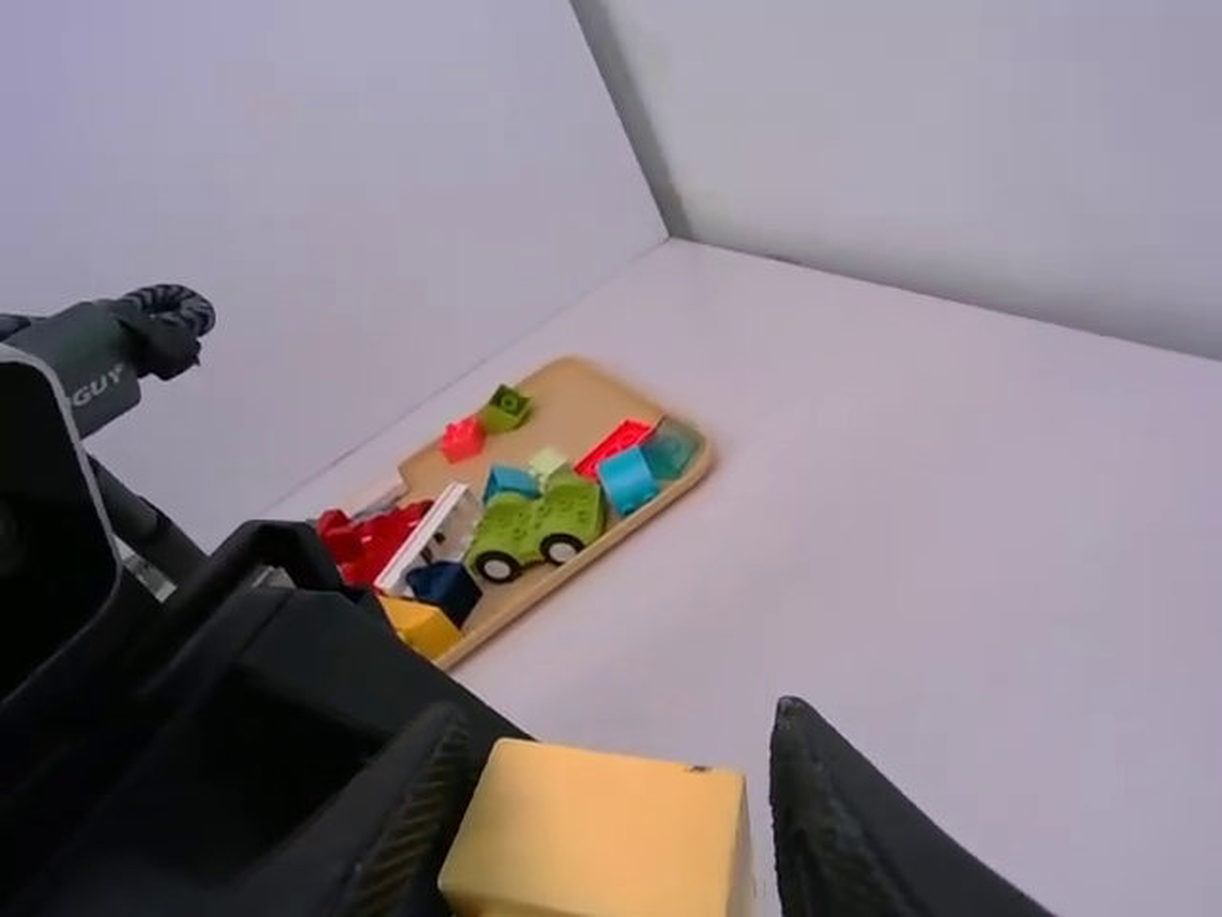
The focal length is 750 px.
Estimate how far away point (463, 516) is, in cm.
52.8
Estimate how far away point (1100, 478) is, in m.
0.37
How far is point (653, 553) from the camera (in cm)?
46.5
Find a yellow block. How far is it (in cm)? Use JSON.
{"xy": [569, 831], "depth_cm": 8.6}
